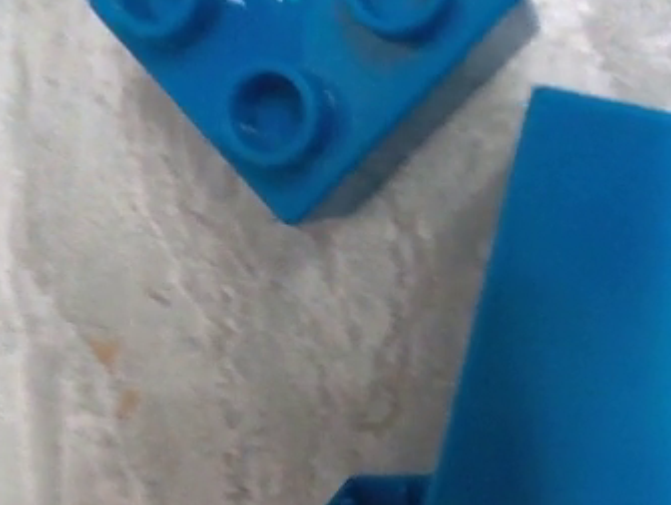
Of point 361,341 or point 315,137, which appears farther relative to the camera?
point 361,341

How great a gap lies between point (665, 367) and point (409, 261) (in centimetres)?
4.1

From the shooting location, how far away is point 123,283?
10.7 cm

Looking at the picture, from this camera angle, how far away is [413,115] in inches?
3.02

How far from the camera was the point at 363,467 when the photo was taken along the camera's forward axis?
0.324 ft

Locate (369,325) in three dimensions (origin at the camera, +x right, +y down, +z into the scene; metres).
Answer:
(0.004, 0.009, 0.097)

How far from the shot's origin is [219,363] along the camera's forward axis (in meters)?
0.104

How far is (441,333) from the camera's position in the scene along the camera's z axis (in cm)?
9.4

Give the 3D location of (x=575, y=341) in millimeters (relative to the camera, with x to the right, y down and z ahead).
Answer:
(19, 7, 60)

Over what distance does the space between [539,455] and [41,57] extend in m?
0.082

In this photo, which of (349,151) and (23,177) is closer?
(349,151)

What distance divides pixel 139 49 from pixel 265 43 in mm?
13

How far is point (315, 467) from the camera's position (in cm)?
10.1

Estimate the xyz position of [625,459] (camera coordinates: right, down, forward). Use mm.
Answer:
(23, 16, 59)

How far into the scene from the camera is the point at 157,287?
0.346 ft

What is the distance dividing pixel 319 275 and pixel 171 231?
0.021 metres

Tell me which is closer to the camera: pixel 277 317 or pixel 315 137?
pixel 315 137

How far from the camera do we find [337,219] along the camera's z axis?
0.317 feet

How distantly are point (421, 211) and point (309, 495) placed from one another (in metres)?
0.040

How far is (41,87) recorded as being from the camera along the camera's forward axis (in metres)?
0.107

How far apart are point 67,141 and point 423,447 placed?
2.40 inches
